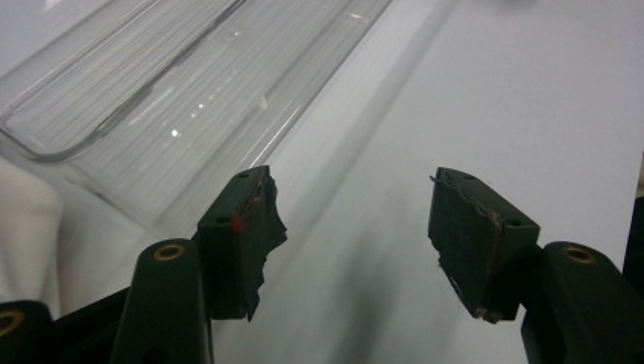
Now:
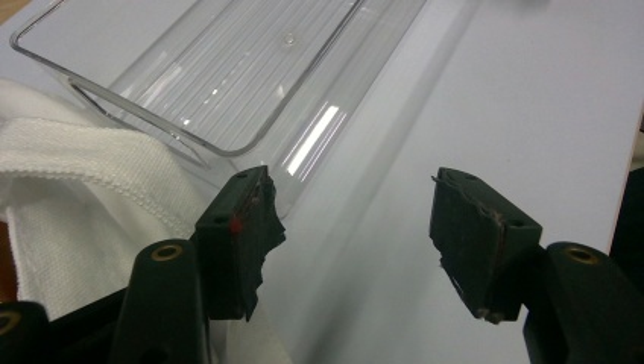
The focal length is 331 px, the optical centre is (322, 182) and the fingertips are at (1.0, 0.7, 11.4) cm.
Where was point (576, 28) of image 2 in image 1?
[566, 29]
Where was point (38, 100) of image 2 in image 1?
out of view
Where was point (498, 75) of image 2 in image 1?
[478, 79]
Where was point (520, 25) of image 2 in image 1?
[502, 24]
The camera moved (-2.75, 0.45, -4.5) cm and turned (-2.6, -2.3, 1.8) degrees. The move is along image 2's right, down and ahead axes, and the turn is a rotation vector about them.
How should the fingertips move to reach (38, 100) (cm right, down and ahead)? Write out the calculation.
Same point in image 1: out of view, so can't triangulate
Depth ≈ 16.9 cm
Right of the camera ≈ -14.7 cm
Down from the camera ≈ -4.2 cm
Offset = (right, down, depth) - fingertips = (-14.7, -4.2, 16.9) - (1.0, 0.7, 11.4) = (-15.7, -4.9, 5.5) cm
Between the fingers? no
